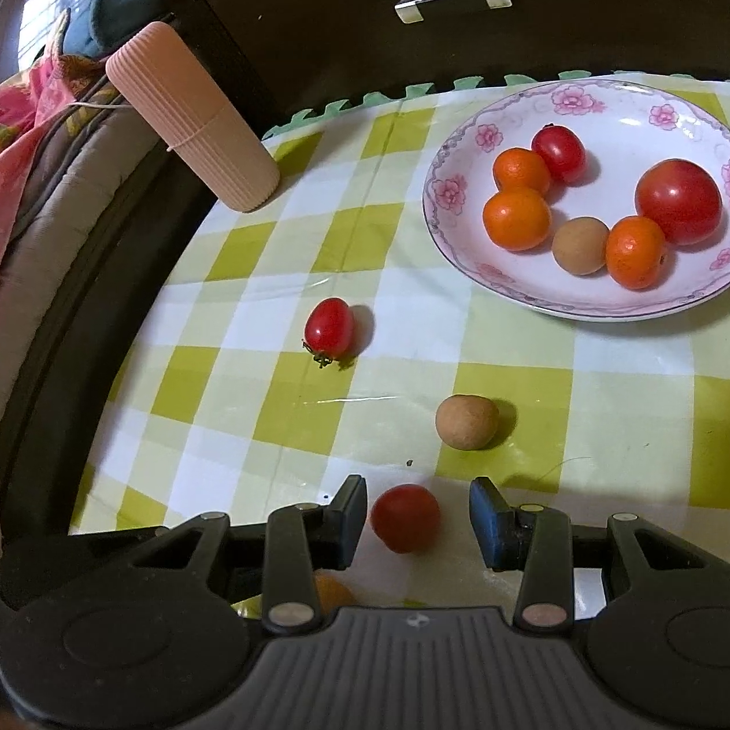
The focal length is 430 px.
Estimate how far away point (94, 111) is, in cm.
25.4
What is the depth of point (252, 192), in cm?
31.4
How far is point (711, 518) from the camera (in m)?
0.139
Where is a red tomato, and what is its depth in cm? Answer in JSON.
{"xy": [405, 518], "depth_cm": 15.7}
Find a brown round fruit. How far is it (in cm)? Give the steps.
Pixel: (466, 421)
Edge pixels: (435, 422), (498, 422)
Span in pixels = 498 - 435 = 63 px
Physical span: about 2.7 cm
Distance = focal length * physical span / span in pixels = 430 * 2.7 / 63 = 18.4 cm
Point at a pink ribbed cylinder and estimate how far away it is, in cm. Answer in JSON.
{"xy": [193, 119], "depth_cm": 23.9}
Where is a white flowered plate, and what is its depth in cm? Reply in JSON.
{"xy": [615, 119], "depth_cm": 21.2}
